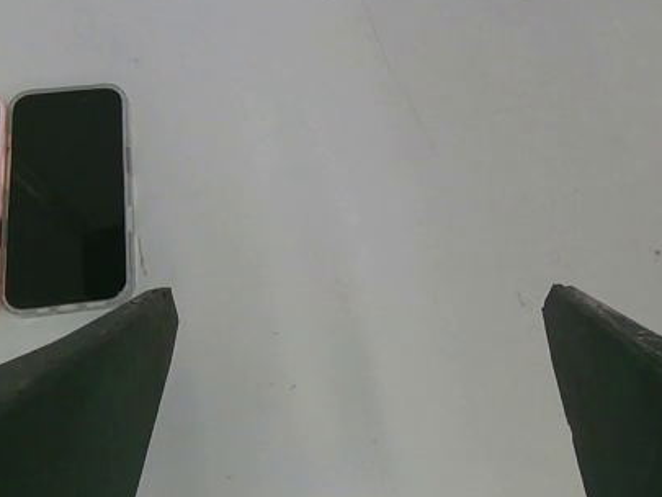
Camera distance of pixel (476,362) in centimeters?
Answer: Its depth is about 38.8 cm.
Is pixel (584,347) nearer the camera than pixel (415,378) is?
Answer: Yes
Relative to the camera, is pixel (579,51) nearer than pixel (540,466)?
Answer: No
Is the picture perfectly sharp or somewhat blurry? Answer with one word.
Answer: Blurry
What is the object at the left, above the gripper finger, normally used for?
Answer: Making calls and sending messages
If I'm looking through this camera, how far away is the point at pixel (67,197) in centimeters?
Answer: Depth: 40.2 cm.
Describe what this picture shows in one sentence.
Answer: A phone with a dark screen and a clear case lies on a scuffed, pale surface, with two dark gripper fingers reaching in from the lower corners.
